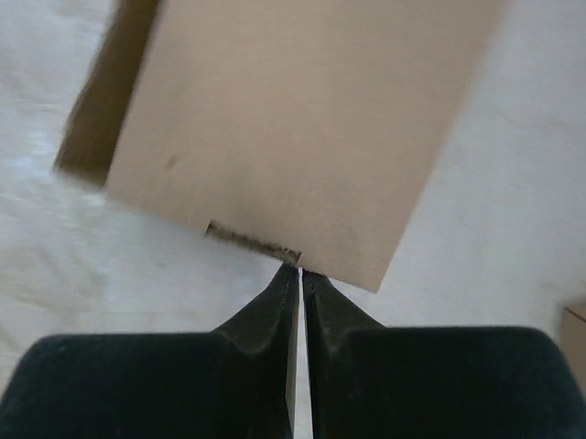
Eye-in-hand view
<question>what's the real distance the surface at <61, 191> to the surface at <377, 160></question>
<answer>14.0 centimeters.</answer>
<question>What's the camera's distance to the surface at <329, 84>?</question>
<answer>10.3 centimeters.</answer>
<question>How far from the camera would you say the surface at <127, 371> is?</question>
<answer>3.2 centimeters.</answer>
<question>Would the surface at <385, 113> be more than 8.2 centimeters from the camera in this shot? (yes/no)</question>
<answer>Yes.</answer>
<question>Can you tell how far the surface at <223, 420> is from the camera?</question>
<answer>3.1 centimeters.</answer>
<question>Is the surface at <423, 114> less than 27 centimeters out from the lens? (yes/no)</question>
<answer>Yes.</answer>
